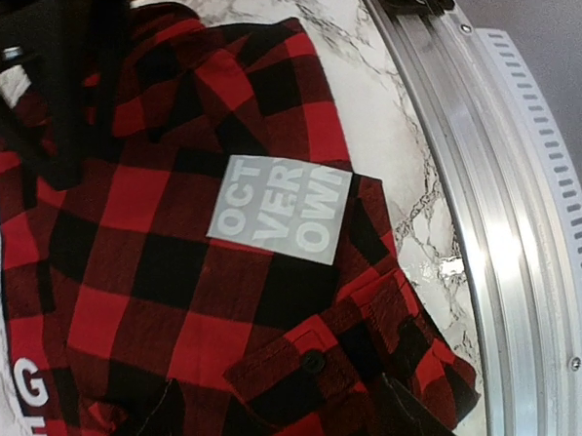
Q1. What's the hand-relative offset to the small sewn label at pixel column 282, row 206 (inches)? Answer in a sentence.
A1. Travel 0.1in to the right, 1.0in up and 4.0in forward.

Q2. Moving forward 0.83in along where it's aimed, does the hand stay short of the black button at pixel column 314, row 362?
A2. Yes.

Q3. State the distance between the gripper fingertips and the cloth at pixel column 126, row 303. I need it in inches. Tell me briefly.
A3. approx 4.5in

Q4. Where is the black button at pixel column 314, row 362 left-right relative to the gripper fingers, and how far (inches)? Tell me briefly.
A4. About 0.7in to the right, I think.

